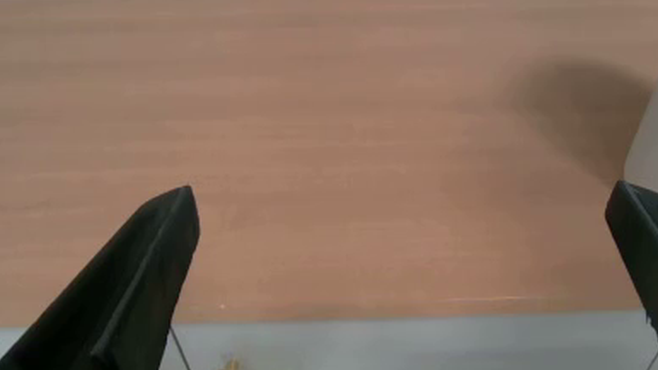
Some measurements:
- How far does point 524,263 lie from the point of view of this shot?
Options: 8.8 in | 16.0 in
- 16.0 in
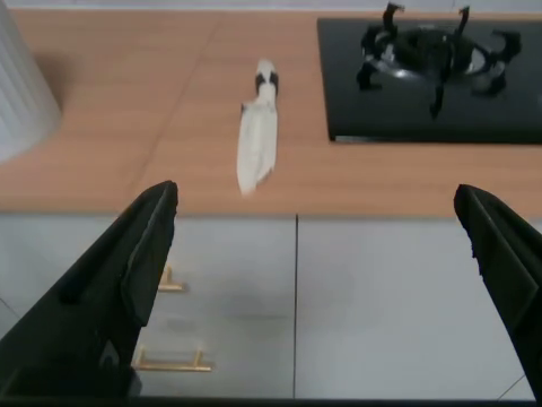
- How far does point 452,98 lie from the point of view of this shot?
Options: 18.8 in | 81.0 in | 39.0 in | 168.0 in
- 18.8 in
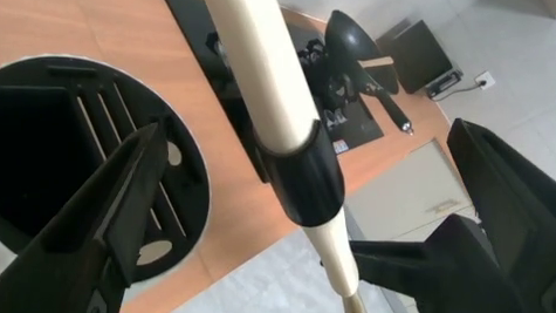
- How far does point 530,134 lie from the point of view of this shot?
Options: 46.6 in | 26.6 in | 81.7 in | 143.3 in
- 81.7 in
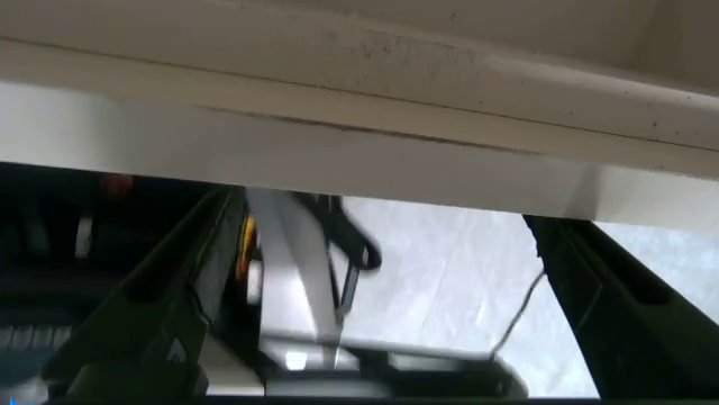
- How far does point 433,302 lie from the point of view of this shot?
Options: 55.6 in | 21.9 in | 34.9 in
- 34.9 in
